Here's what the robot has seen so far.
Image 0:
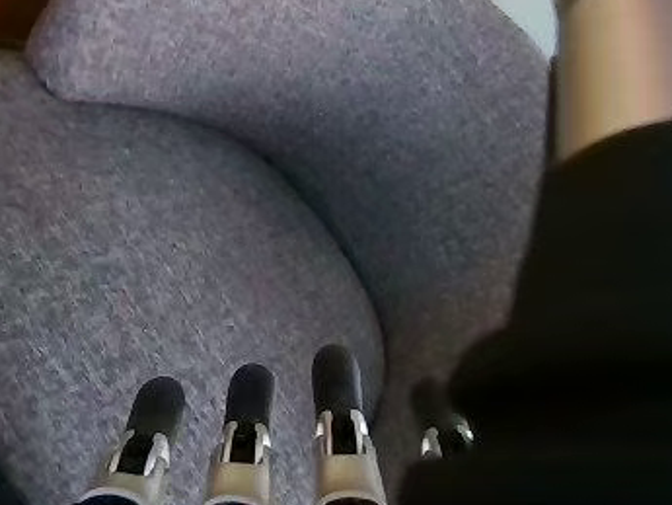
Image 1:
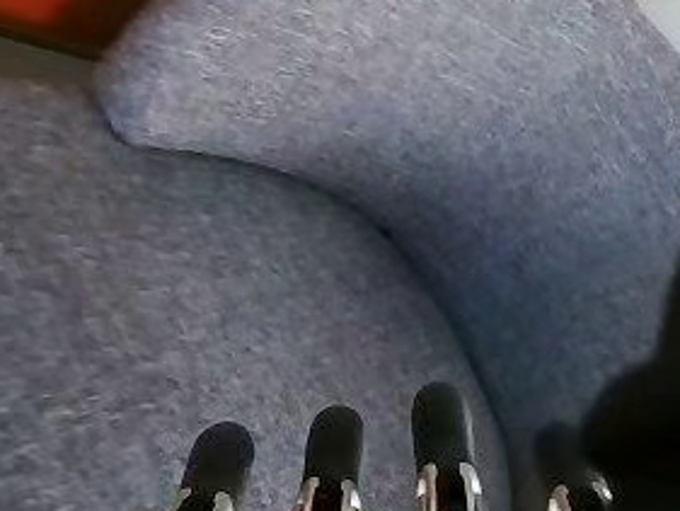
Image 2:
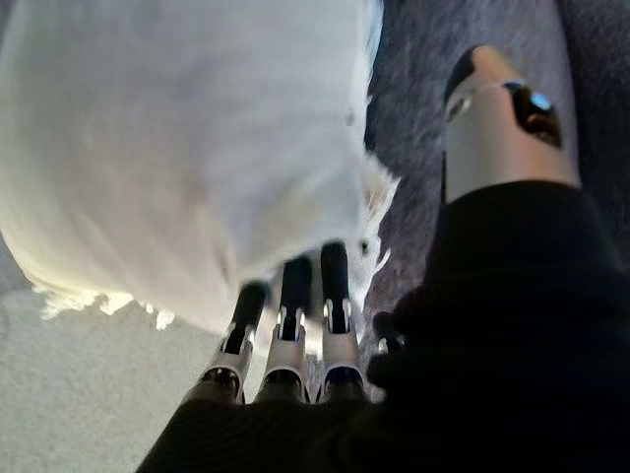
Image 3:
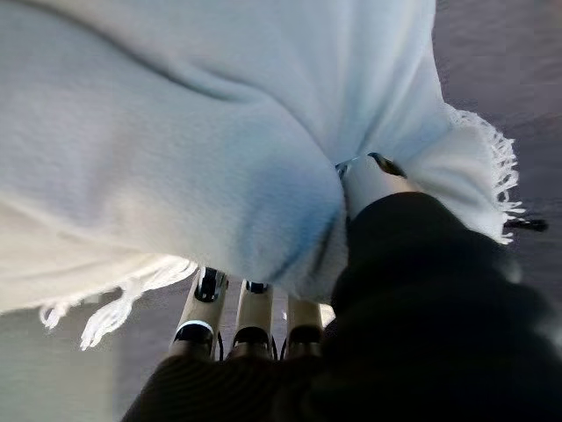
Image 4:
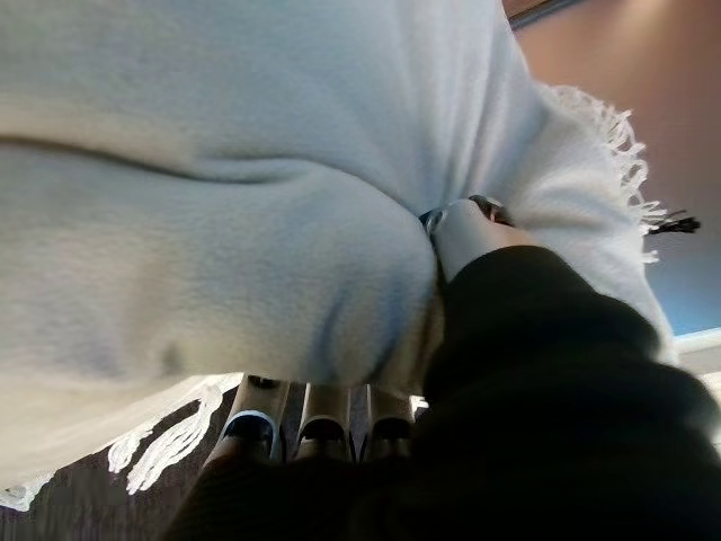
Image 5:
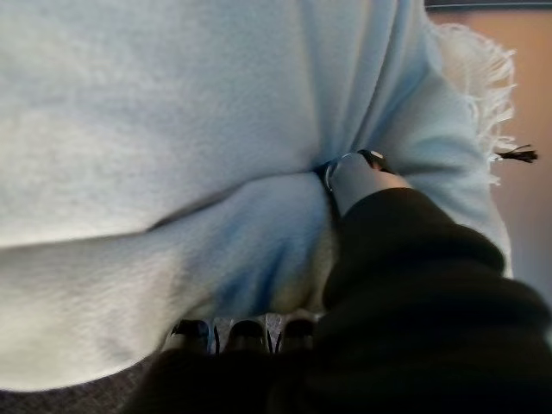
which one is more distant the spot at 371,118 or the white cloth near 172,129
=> spot at 371,118
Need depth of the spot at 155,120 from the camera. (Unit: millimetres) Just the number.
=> 68
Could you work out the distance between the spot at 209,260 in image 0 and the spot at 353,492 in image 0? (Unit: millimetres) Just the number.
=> 523
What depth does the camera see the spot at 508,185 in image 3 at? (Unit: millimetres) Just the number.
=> 589
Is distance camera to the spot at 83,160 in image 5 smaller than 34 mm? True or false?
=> false
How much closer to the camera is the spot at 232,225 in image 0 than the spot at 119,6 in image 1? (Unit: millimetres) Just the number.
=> 597
